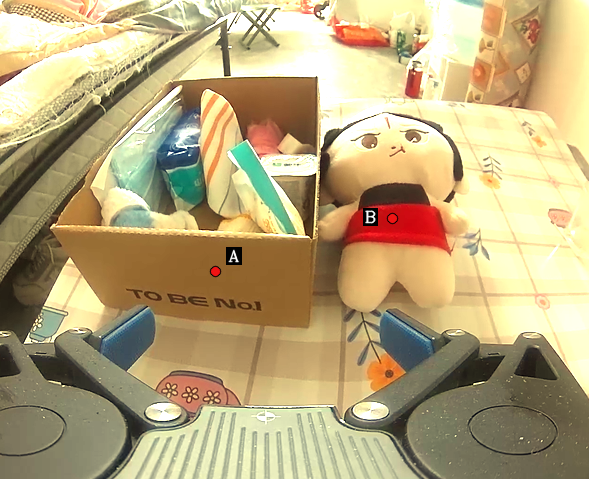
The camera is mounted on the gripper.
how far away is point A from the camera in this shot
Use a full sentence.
In this image, the depth of point A is roughly 24.6 cm.
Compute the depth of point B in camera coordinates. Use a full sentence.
The picture puts point B at a depth of 28.1 cm.
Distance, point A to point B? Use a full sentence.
As the crow flies, point A to point B is 14.7 cm.
